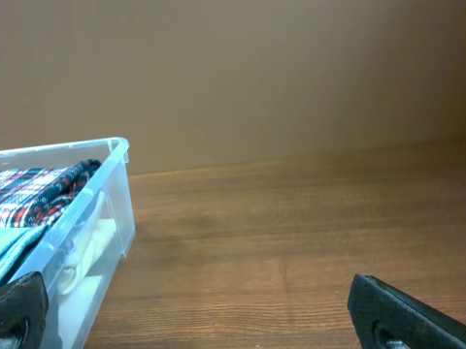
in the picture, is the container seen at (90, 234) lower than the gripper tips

No.

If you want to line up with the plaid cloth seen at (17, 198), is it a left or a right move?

Left.

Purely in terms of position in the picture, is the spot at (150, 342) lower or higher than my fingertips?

Lower.

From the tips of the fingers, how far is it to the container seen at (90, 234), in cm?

23.9 cm.

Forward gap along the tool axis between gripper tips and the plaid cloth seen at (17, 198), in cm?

20.6 cm.

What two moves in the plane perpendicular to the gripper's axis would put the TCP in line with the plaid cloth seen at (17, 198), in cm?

Left: 19.3 cm, then down: 8.4 cm.

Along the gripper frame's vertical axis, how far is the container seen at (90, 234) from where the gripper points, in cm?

Down: 10.9 cm.

